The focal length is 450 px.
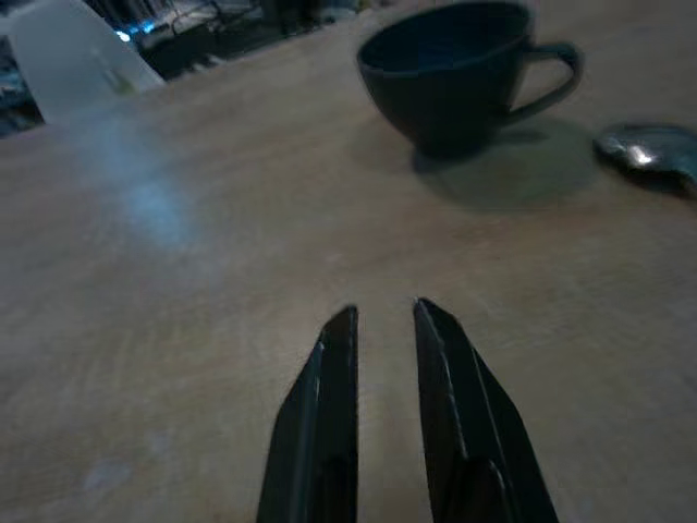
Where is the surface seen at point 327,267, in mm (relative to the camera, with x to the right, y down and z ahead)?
(-12, 4, 217)

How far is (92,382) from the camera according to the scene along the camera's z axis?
20.5 centimetres

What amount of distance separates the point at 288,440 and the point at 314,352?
1.9 centimetres

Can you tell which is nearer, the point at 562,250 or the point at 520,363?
the point at 520,363

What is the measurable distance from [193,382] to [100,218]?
19.9cm

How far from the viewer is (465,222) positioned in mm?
213

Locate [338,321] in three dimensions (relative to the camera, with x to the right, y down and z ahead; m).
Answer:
(-0.003, 0.013, 0.093)

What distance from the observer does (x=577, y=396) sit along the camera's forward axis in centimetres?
13.7

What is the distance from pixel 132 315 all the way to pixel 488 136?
0.221 m

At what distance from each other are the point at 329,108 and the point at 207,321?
0.690ft

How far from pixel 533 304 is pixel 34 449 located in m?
0.214

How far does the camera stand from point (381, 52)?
26.1 cm

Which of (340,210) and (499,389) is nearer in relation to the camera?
(499,389)

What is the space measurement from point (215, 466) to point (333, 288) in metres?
0.088

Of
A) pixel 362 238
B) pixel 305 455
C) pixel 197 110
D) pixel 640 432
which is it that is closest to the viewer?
pixel 305 455

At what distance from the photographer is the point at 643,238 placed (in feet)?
0.578

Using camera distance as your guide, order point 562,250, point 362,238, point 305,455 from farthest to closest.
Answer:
point 362,238 → point 562,250 → point 305,455

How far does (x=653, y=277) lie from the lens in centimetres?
16.2

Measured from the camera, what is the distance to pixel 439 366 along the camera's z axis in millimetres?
79

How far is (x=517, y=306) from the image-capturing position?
0.169m

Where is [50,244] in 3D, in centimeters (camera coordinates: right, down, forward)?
(-21.6, -1.0, 31.6)

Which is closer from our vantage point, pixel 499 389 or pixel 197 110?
pixel 499 389

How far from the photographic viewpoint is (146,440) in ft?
0.572
